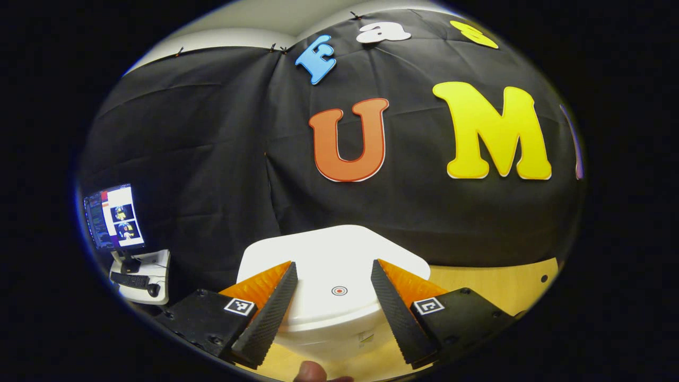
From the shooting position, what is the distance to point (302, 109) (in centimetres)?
60.1

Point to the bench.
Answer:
[493, 286]

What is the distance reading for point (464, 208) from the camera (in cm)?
33.3

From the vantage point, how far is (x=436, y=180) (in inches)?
14.52

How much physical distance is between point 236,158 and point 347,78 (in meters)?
0.593

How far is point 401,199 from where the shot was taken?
1.429ft

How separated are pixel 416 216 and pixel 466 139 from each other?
10.27 inches

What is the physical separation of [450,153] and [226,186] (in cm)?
83.5

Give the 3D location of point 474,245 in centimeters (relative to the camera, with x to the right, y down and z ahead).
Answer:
(36.5, 15.5, 32.8)

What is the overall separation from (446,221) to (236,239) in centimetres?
84.6

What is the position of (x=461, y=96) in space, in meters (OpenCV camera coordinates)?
(0.308, -0.280, 0.270)

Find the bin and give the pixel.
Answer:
(332, 286)

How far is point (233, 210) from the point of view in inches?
26.31

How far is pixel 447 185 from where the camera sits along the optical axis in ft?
1.154

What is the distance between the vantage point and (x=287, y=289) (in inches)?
4.18

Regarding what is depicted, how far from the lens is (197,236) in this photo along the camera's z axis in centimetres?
58.6

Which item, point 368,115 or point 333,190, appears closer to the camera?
point 368,115

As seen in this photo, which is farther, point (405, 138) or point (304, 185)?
point (304, 185)

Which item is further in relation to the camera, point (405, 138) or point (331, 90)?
point (331, 90)
